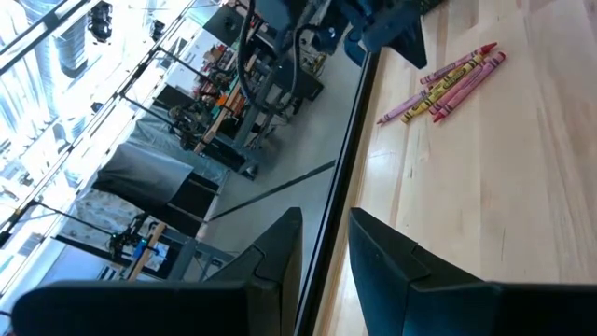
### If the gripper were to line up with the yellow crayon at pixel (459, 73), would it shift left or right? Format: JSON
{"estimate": "right"}

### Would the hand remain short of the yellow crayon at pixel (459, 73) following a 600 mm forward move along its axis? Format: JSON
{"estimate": false}

